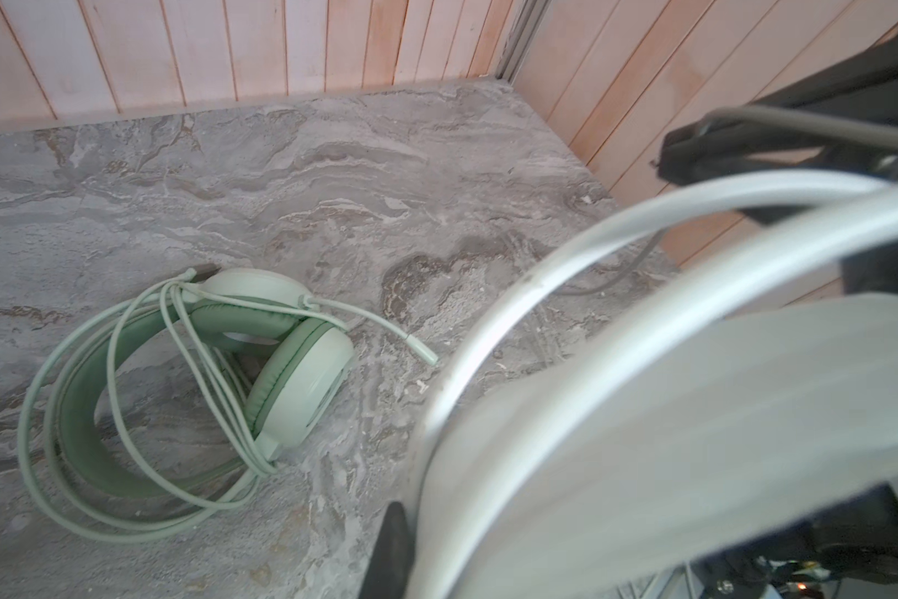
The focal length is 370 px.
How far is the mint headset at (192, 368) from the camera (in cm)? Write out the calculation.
True size: about 16.4 cm
Edges: (138, 295), (269, 474)
Size in pixels = sqrt((269 - 138)^2 + (474 - 295)^2) = 222 px
Distance from the camera = focal length * true size / size in pixels = 370 * 16.4 / 222 = 27.3 cm
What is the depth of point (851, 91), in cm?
13.3
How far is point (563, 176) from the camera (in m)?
0.67
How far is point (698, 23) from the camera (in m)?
0.56
